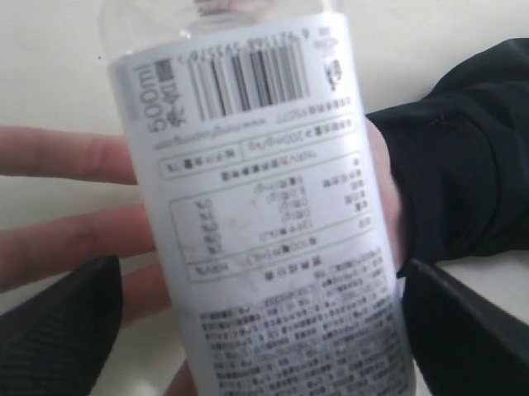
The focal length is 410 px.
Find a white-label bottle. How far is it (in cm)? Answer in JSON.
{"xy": [237, 98], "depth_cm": 7.9}
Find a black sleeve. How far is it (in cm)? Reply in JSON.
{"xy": [458, 143], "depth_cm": 19.9}
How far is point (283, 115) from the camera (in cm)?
8.1
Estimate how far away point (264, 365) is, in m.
0.085
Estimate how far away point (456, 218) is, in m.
0.198
